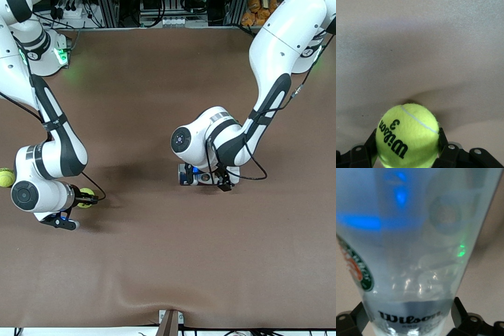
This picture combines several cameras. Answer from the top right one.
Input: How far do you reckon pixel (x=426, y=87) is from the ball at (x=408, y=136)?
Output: 58 millimetres
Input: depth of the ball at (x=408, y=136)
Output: 115 millimetres
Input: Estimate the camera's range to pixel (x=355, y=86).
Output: 155 millimetres
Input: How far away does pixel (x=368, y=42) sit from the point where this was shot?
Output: 136 millimetres
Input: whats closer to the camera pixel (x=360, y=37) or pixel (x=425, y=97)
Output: pixel (x=360, y=37)
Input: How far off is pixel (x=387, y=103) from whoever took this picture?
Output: 162 millimetres
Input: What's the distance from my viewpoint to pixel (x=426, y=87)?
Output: 153 millimetres
